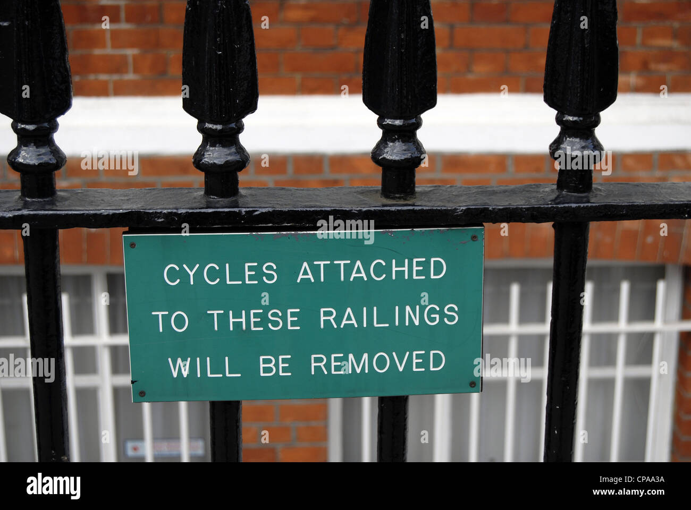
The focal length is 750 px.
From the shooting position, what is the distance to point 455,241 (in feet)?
3.69

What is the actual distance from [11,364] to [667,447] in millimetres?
3047

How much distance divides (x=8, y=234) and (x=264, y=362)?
210 cm

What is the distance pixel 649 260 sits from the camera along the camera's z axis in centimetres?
297

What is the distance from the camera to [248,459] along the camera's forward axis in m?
3.30

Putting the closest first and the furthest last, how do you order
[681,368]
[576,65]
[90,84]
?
[576,65] < [90,84] < [681,368]

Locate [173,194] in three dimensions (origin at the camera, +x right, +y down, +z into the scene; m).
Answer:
(-0.27, -0.09, 1.16)

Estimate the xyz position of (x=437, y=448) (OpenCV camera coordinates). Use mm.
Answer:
(436, 920, 3557)

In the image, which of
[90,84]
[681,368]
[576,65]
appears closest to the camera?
[576,65]

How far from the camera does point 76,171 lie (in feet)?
9.29

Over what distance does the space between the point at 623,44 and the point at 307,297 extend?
222 cm

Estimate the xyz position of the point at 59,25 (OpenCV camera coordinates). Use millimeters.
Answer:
(-403, -324, 1055)

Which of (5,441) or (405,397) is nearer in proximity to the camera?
(405,397)

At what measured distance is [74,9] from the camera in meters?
2.73

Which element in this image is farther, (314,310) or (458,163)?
(458,163)

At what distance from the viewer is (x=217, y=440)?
121 centimetres

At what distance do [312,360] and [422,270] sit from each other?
0.22 meters

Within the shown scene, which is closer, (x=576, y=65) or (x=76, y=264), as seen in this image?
(x=576, y=65)

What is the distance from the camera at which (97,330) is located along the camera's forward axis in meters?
3.33

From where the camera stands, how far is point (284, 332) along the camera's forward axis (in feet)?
3.75

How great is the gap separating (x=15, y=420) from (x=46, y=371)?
107 inches

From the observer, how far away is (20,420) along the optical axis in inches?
140

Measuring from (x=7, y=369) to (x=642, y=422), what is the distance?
2.95 m
